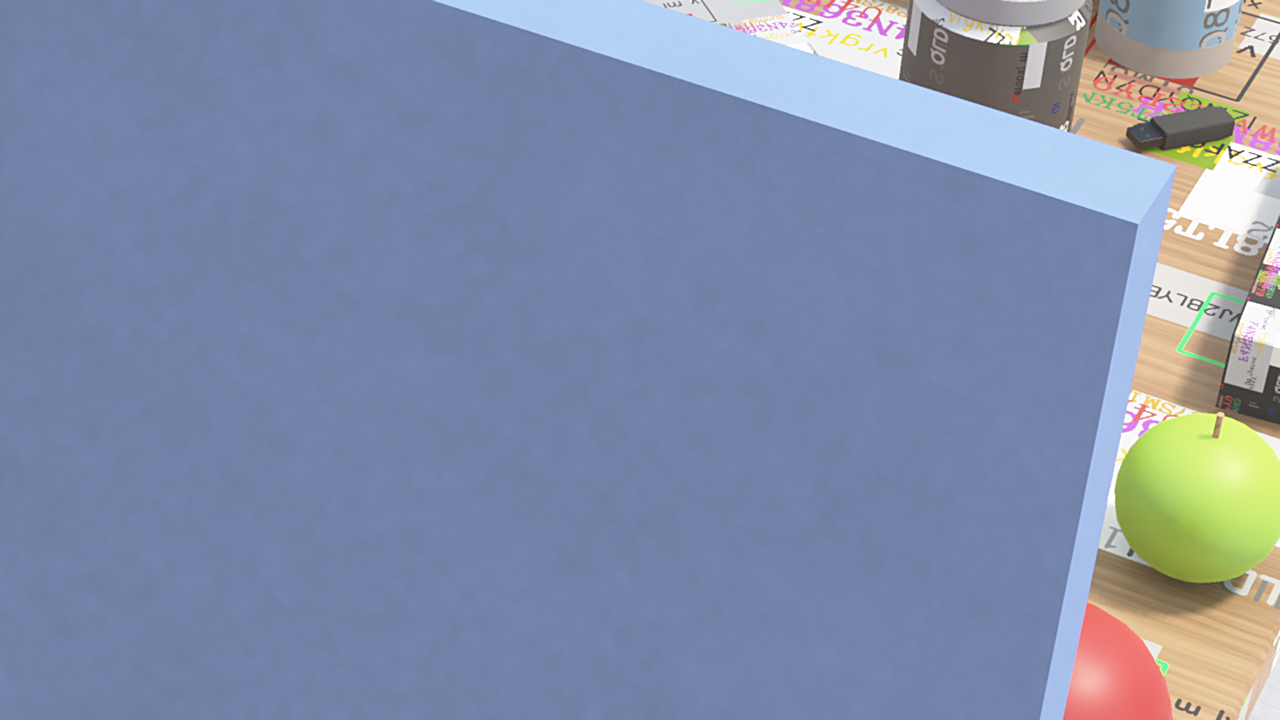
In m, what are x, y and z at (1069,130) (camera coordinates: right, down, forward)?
(0.181, -0.097, 1.203)

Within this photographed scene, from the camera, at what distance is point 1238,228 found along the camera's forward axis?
120.5cm

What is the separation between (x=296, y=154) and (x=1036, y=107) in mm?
668

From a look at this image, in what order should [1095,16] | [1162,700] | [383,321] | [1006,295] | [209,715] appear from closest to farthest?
[1006,295] → [383,321] → [209,715] → [1162,700] → [1095,16]

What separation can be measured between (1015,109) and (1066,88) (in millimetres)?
25

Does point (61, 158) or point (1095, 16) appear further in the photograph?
point (1095, 16)

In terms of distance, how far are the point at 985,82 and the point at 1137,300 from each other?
682 mm

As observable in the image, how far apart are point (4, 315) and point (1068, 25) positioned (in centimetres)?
64.0

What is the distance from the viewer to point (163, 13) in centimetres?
54.4

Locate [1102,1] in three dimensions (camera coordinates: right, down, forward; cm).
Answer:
(21.2, -16.5, 130.8)

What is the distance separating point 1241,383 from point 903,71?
0.668ft

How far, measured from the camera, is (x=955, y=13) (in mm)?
1156

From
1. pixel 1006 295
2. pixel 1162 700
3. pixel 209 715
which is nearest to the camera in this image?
pixel 1006 295

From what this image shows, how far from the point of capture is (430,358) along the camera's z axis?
56.1 cm

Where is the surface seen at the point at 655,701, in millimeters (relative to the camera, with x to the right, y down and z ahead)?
(3, 70, 585)

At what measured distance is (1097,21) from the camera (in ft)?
4.324

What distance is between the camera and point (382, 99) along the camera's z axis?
0.530 metres

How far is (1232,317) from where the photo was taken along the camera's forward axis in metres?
1.155

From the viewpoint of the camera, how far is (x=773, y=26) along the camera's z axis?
1.283 m

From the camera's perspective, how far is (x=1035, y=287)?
0.485 metres

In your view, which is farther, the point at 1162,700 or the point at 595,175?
the point at 1162,700

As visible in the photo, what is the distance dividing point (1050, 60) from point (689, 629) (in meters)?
0.636

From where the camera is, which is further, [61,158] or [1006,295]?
[61,158]
